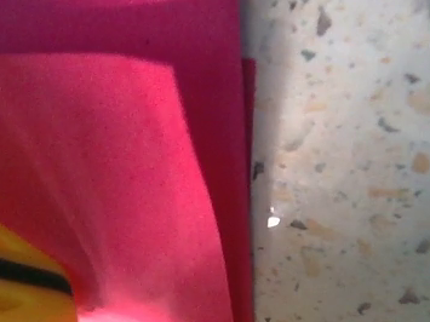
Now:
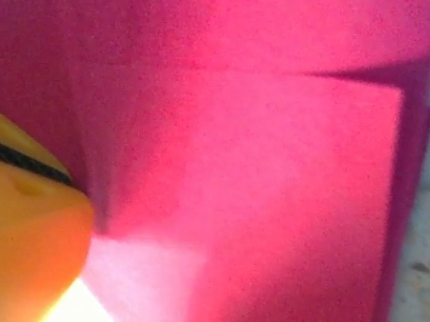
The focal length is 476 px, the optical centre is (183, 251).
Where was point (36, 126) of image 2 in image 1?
moved
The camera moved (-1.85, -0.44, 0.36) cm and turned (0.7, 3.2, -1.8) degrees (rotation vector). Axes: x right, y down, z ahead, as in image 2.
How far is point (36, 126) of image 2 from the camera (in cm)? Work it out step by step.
Same point in image 1: it moved, so can't triangulate
Estimated depth ≈ 8.1 cm
